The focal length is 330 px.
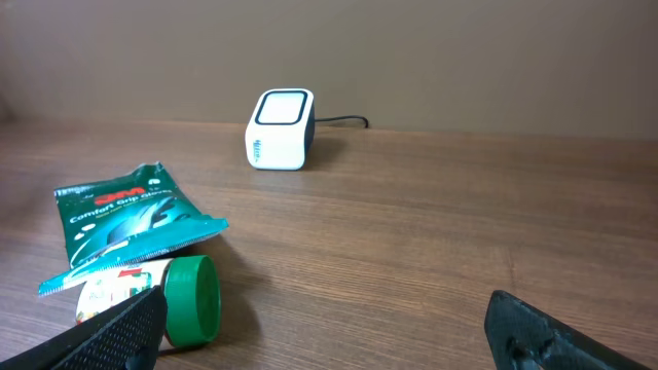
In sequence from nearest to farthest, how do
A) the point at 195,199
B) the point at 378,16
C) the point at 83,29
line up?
the point at 195,199
the point at 378,16
the point at 83,29

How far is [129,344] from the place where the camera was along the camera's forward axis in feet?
0.257

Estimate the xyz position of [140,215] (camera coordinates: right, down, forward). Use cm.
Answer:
(-20.7, 3.5, 36.9)

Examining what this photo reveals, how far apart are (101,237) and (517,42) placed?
58.6 cm

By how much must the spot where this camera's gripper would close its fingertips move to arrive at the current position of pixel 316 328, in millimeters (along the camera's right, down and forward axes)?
(-8, 82, 173)

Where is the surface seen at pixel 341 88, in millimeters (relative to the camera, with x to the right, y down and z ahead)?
(28, -165, 582)

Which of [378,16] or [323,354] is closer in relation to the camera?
[323,354]

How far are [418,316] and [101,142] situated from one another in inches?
25.99

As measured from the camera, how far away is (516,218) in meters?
0.364

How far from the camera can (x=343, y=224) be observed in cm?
37.7

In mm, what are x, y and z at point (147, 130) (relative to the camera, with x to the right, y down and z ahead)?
(-368, -111, 683)

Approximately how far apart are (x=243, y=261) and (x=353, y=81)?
367 mm

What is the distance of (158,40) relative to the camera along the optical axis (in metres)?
0.625

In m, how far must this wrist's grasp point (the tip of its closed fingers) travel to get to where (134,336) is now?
0.048

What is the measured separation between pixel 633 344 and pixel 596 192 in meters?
0.213

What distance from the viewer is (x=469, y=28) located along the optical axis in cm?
48.1

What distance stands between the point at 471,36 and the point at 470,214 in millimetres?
278

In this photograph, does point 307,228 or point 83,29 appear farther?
point 83,29

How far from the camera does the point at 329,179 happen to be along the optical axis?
46.4 cm

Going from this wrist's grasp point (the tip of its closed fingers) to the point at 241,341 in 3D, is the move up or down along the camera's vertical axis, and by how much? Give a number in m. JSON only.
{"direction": "down", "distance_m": 0.090}

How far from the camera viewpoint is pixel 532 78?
19.44 inches

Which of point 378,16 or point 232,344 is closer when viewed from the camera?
point 232,344

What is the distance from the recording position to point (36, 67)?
2.421 ft

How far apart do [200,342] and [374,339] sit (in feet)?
0.431

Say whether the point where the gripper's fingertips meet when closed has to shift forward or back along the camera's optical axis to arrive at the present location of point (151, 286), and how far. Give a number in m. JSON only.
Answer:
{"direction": "forward", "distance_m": 0.140}

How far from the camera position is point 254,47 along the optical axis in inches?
22.97

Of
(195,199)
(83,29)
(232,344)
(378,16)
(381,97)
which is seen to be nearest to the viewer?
(232,344)
